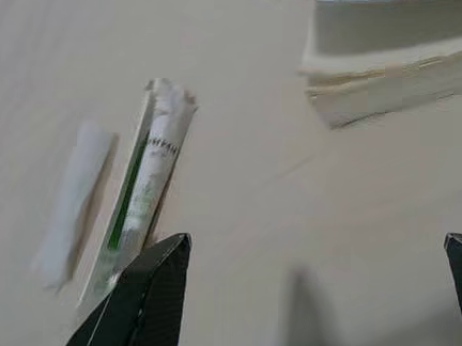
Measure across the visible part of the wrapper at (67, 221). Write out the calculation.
Actual span ≈ 10.9 cm
Edge pixels: (45, 287), (100, 127)
Span in the image = √((100 − 45)² + (287 − 127)²) = 169 px
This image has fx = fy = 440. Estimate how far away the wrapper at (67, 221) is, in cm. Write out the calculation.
Depth = focal length × actual span / span in the image = 440 × 10.9 / 169 = 28.4 cm
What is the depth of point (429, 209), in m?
0.152
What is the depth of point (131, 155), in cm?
25.6
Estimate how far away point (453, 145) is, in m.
0.156
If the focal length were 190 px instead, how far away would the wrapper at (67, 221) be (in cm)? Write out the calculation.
Depth = focal length × actual span / span in the image = 190 × 10.9 / 169 = 12.3 cm
